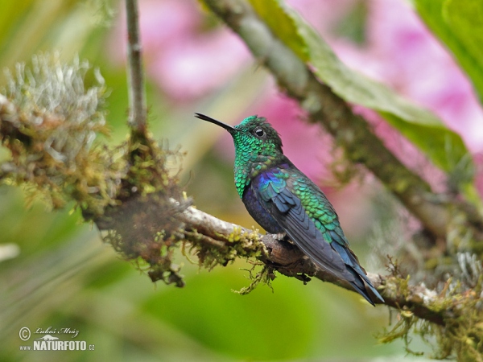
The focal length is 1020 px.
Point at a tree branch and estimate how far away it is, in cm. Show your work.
Location: (305, 266)
Endpoints: (179, 218), (452, 314)
Size in pixels = √((452 - 179)² + (314 - 218)²) = 289 px
Real size ≈ 11.0 cm
Distance = focal length × real size / size in pixels = 1020 × 11.0 / 289 = 38.8 cm
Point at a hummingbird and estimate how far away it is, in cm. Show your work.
Location: (291, 202)
Endpoints: (200, 113), (373, 303)
Size in pixels = √((373 - 200)² + (303 - 113)²) = 257 px
Real size ≈ 10.1 cm
Distance = focal length × real size / size in pixels = 1020 × 10.1 / 257 = 40.1 cm
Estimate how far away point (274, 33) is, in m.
0.512
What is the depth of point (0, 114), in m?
0.333
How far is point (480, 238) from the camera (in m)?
0.534
